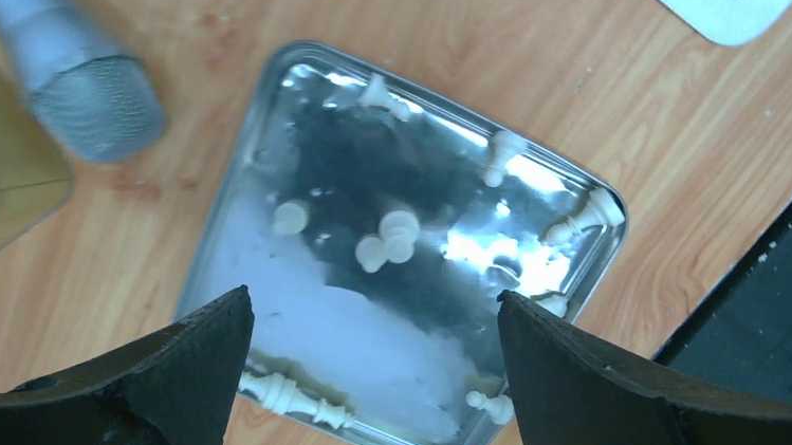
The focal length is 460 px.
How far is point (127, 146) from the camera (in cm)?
19.7
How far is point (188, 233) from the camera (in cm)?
24.0
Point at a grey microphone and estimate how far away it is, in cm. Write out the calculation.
Location: (89, 96)
Edge pixels: (21, 85), (112, 37)
Span in pixels = sqrt((112 - 21)**2 + (85 - 37)**2) = 103 px
Physical span ~ 3.9 cm
Depth = focal length * physical span / span in pixels = 460 * 3.9 / 103 = 17.4 cm
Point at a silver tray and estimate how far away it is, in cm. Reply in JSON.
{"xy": [382, 339], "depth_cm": 24.9}
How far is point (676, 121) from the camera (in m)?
0.209
